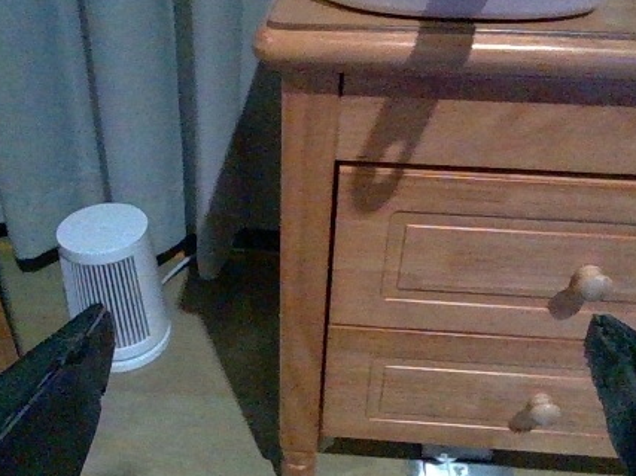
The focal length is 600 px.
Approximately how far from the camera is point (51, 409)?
0.265ft

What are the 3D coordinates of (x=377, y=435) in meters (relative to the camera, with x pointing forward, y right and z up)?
(0.579, 0.056, -0.188)

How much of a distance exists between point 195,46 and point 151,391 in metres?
0.45

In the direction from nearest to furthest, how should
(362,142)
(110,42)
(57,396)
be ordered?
(57,396) → (362,142) → (110,42)

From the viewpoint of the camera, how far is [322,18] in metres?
0.35

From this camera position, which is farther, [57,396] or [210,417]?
[210,417]

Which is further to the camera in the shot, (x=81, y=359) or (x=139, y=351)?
(x=139, y=351)

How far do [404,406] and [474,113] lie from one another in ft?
0.97

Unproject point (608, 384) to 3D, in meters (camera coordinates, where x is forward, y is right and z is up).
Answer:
(0.097, 0.046, -0.023)

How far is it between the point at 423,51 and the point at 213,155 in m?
0.51

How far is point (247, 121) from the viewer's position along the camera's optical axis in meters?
0.82

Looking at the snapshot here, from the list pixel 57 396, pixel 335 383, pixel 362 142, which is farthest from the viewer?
pixel 335 383

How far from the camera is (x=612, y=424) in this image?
0.322ft

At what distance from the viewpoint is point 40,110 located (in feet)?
2.58

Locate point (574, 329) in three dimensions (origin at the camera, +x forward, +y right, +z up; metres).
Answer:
(0.479, 0.202, -0.072)

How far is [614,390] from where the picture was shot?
97mm

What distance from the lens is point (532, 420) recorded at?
550 millimetres

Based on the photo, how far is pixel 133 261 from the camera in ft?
2.44

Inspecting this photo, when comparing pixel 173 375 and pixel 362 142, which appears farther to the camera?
pixel 173 375

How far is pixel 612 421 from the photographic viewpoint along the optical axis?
9.8 cm

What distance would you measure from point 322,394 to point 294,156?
0.26 meters

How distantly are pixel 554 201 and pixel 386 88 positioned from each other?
14.3 centimetres

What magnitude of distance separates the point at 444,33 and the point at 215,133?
1.618 feet
